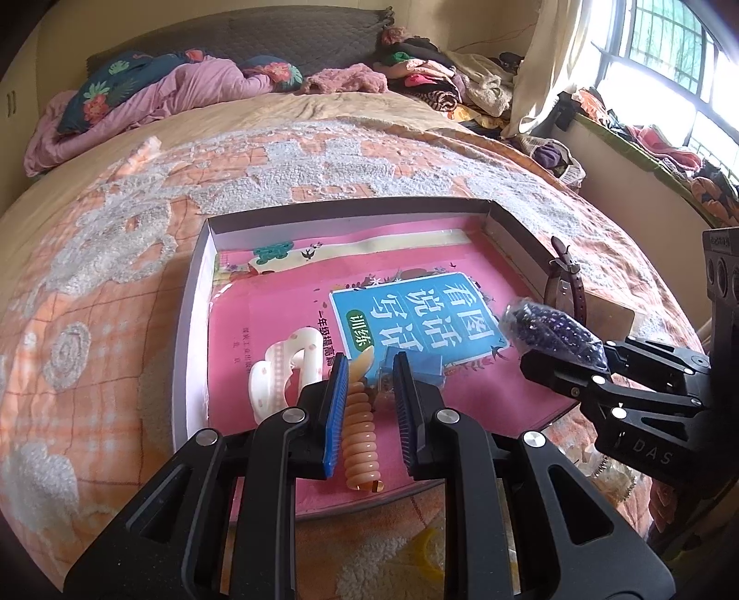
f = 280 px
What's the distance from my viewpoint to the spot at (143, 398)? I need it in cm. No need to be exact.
Measured from the camera, the spot at (143, 398) is 13 centimeters away.
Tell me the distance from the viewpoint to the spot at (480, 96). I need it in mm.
The depth of the spot at (480, 96) is 1240 millimeters.
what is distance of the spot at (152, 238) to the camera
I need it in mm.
Measured from the camera, the spot at (152, 238) is 243 millimeters away.
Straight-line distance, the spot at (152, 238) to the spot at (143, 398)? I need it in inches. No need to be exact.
The spot at (152, 238) and the spot at (143, 398) sit about 8 inches from each other.
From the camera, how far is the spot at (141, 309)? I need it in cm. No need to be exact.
From the lens, the spot at (141, 309) is about 18 centimeters away.
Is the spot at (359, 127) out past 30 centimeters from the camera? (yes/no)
yes
